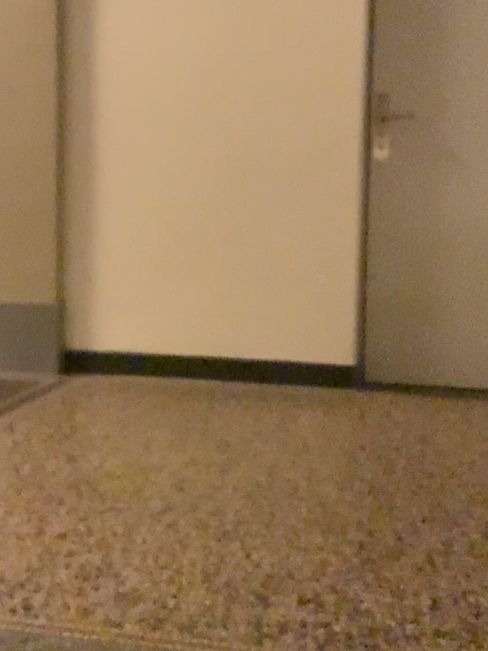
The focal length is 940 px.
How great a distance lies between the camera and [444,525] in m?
2.07

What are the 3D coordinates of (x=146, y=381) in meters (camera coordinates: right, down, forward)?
(-0.36, 0.21, 3.51)

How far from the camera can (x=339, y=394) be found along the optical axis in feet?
11.2

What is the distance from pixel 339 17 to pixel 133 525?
7.03 feet

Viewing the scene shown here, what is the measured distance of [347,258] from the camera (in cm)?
349

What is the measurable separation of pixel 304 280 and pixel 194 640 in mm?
2132

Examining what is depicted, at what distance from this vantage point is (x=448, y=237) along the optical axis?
3534 millimetres

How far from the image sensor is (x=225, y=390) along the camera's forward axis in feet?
11.2

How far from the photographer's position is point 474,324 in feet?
11.6

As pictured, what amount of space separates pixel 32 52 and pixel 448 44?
1582mm

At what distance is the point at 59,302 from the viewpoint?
12.2 ft

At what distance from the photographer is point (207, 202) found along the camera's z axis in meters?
3.55

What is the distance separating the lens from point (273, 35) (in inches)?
135

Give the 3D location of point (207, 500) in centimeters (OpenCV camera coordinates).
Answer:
(-8, 40, 220)

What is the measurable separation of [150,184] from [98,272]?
40cm

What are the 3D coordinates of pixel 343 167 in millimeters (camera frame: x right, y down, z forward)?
(364, -580, 3442)
